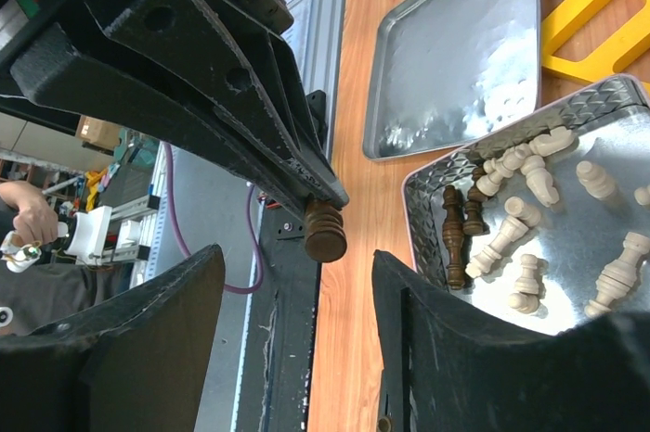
Robot, how far forward along the gripper's axis is the metal tin at pixel <457, 56> from your fingertips? 0.274 m
The metal tin at pixel <457, 56>, left of the hand or right of it? right
